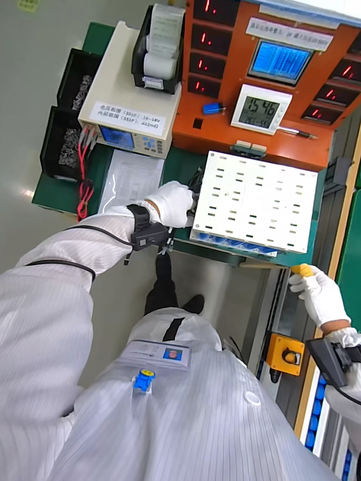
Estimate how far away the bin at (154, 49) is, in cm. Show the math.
Edge pixels: (161, 4), (155, 90)
Physical span ≈ 20.6 cm
Span in the image = √((161 - 155)² + (90 - 4)²) = 86 px
Focal length ≈ 220 px
Depth = focal length × physical span / span in the image = 220 × 20.6 / 86 = 52.7 cm
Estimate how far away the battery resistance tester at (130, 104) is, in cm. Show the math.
Edge pixels: (138, 31), (97, 130)
Physical span ≈ 27.5 cm
Span in the image = √((138 - 97)² + (130 - 31)²) = 107 px
Depth = focal length × physical span / span in the image = 220 × 27.5 / 107 = 56.5 cm
